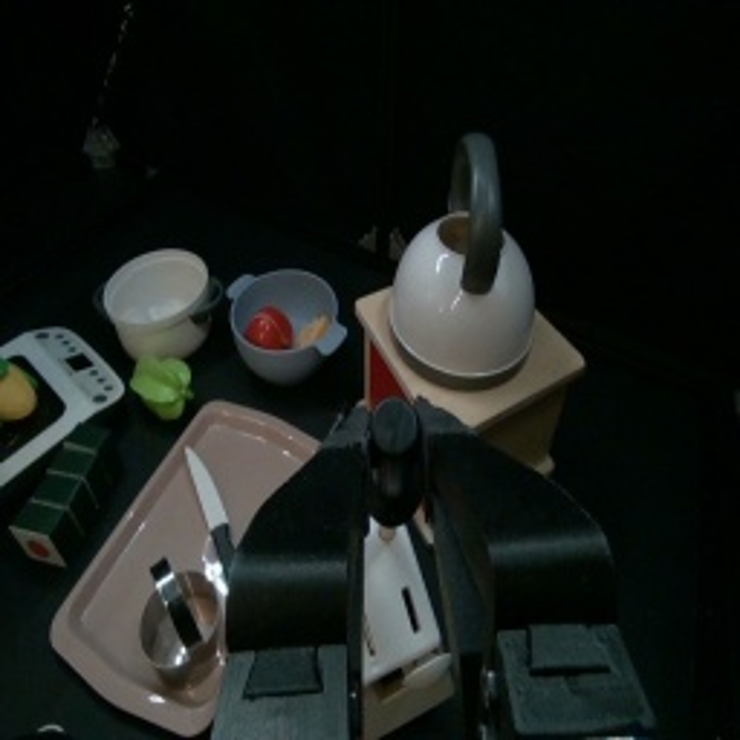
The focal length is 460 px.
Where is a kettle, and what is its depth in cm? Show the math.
Pixel: (461, 313)
Edges: (394, 284), (518, 248)
Size in pixels = √((518 − 394)² + (284 − 248)²) = 129 px
Physical size ≈ 10.2 cm
Distance = focal length × physical size / size in pixels = 460 × 10.2 / 129 = 36.4 cm
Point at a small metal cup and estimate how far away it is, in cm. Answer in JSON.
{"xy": [177, 663], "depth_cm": 33.8}
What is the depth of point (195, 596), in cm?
35.4
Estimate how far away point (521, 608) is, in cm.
7.2
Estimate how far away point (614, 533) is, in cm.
41.1
